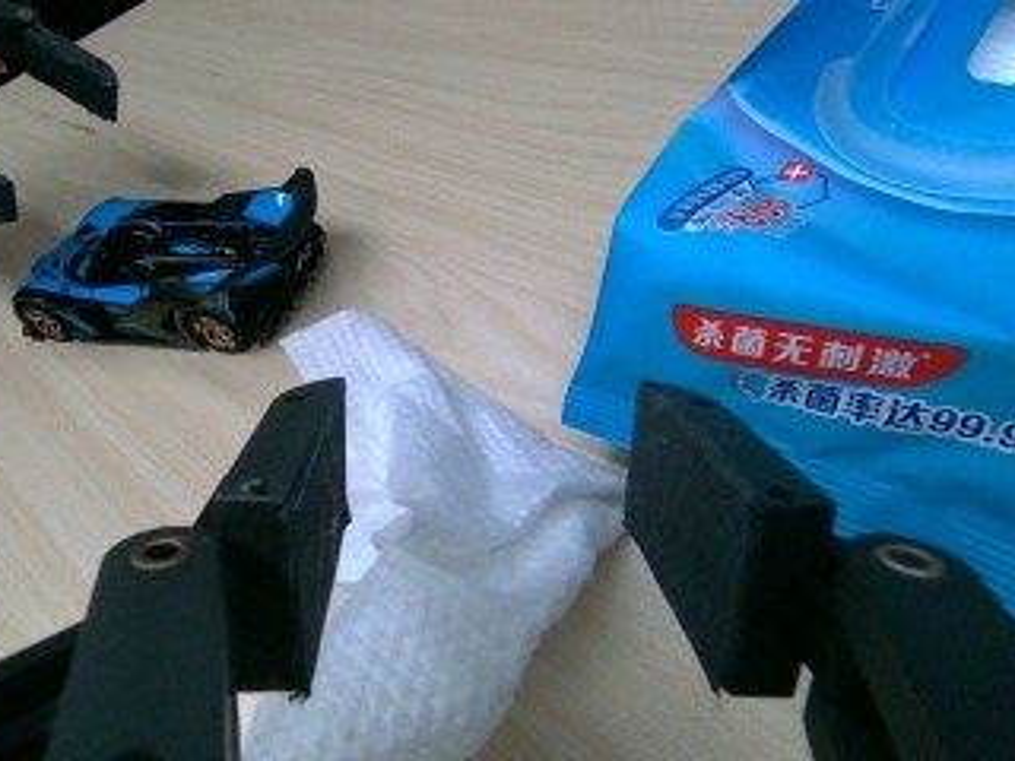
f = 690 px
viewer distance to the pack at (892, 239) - 13.0 cm
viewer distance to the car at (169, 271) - 25.2 cm
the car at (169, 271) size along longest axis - 12.7 cm
